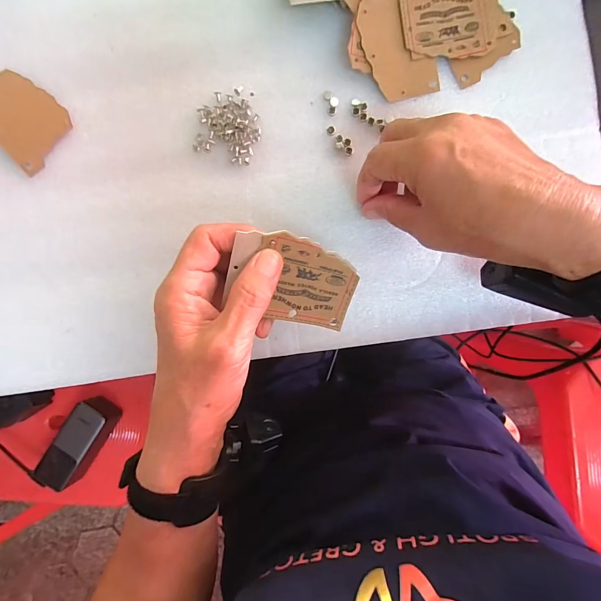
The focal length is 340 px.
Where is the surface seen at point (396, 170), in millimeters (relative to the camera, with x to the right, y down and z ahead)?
(56, -76, 198)

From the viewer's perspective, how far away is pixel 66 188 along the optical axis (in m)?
0.279

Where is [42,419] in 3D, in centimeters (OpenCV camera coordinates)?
(-42.3, 19.5, 57.2)

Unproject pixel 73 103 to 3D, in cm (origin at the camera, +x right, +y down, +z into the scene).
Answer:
(-18.0, -15.7, 27.9)

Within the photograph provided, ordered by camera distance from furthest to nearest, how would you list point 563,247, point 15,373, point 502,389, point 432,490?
1. point 502,389
2. point 15,373
3. point 432,490
4. point 563,247

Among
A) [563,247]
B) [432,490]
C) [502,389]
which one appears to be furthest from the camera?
[502,389]

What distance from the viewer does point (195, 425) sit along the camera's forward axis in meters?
0.188

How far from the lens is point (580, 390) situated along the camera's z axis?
52.4 centimetres

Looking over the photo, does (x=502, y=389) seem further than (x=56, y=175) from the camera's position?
Yes

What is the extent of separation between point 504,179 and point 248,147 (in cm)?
18.5

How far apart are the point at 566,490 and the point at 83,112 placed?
0.788 meters

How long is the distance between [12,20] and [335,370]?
1.420 ft

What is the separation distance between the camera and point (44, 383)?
0.278 meters

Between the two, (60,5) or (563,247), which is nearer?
(563,247)

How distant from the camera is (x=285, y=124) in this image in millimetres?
272

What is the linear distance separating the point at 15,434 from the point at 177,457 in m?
0.536

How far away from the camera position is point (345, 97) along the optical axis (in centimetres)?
26.8

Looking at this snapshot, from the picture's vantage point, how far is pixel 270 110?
27.2cm

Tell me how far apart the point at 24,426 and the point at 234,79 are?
0.613 meters

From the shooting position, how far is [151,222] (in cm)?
27.8

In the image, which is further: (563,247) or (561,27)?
(561,27)

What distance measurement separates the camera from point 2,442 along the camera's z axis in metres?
0.542

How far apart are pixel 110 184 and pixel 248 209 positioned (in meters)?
0.114
